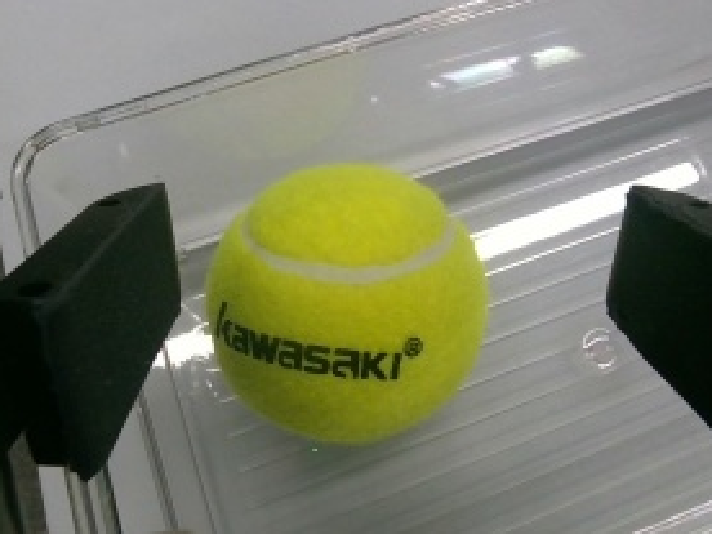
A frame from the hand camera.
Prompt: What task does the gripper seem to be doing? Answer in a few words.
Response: Picking up or releasing a ball

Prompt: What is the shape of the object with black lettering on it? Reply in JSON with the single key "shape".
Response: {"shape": "sphere"}

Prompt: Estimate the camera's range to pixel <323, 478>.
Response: 16.2 cm

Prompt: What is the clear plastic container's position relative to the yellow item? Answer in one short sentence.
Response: The clear plastic container is under the yellow tennis ball, which sits inside it.

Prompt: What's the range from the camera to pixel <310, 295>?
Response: 11.3 cm

